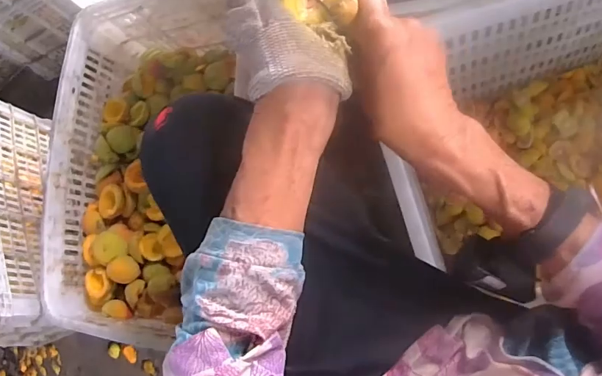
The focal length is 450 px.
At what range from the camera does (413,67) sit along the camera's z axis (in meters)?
0.285

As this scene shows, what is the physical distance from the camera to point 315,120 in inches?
11.50

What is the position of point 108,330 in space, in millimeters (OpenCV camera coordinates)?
(-284, 216, 604)

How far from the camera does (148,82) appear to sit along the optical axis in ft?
2.339

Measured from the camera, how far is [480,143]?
0.951 ft

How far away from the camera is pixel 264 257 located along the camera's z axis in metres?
0.298

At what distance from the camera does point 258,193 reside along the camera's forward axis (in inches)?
11.62

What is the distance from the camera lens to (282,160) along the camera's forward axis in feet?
0.955

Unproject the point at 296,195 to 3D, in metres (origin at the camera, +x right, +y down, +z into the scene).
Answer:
(-0.003, 0.005, 0.302)

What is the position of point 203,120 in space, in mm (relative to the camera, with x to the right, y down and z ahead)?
(-75, -50, 337)

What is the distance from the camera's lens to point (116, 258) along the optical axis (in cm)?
62.6

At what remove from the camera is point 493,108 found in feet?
2.091
